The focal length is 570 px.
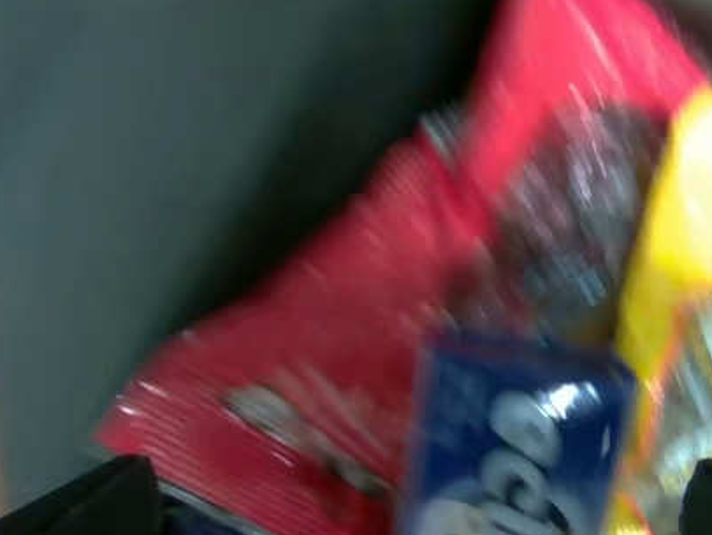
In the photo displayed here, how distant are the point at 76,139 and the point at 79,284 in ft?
0.20

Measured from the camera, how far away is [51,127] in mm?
266

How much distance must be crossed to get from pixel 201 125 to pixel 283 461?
0.483 ft

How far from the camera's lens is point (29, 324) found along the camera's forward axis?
26.4 cm

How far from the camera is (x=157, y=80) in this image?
247 millimetres

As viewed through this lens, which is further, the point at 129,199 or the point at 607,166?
the point at 129,199

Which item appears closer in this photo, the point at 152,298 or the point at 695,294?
the point at 695,294

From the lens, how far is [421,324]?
12.9 cm

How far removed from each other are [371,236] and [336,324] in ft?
0.07

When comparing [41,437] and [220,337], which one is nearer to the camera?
[220,337]

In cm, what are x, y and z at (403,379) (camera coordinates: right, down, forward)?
(1.1, 2.5, 12.9)

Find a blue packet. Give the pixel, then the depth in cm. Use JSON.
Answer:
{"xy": [508, 461], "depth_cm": 10.3}

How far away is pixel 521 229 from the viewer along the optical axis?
12.2 cm

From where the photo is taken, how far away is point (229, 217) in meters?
0.23

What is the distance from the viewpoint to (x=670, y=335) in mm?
98

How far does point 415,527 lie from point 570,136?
8.4cm

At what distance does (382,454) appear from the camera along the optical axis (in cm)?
13.5

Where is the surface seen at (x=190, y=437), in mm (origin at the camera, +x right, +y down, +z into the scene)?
(-39, 40, 138)
